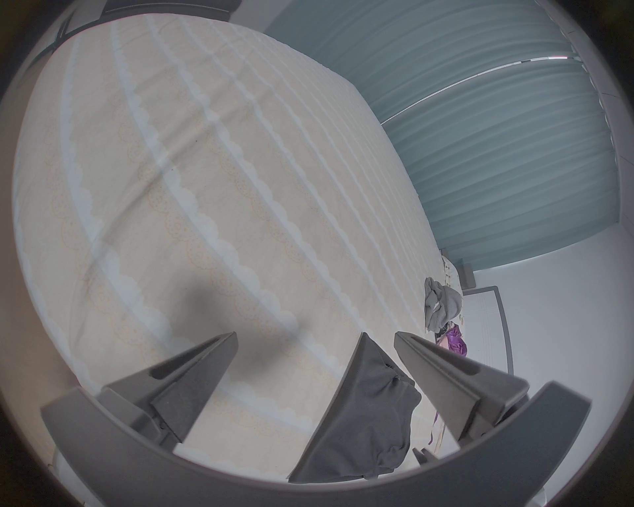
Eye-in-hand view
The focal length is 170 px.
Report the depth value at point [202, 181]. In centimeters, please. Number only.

12.8

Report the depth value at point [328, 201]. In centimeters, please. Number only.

25.2

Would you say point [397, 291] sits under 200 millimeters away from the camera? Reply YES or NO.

NO.

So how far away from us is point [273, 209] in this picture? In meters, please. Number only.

0.178

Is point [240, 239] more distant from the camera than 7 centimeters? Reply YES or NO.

YES.

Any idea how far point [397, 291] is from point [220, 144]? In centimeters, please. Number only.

41.0

